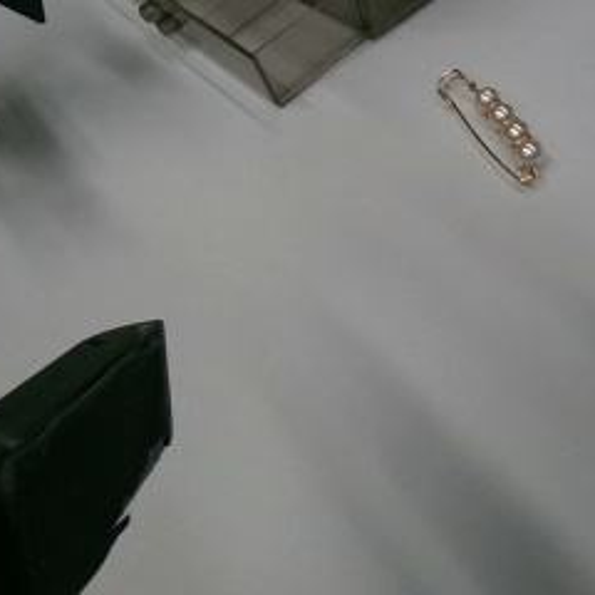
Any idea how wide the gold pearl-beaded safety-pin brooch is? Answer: 0.019 metres
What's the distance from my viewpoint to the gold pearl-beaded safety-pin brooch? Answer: 0.222 metres
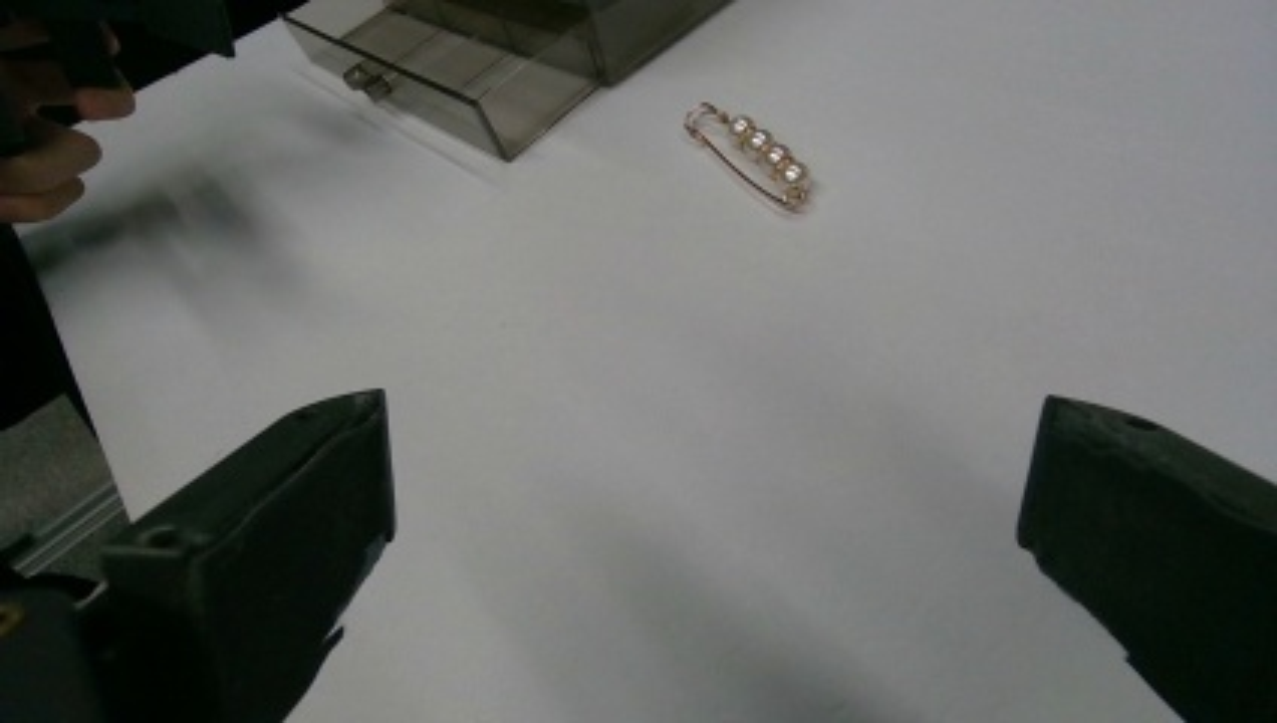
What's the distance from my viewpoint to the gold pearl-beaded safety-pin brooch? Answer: 0.245 metres
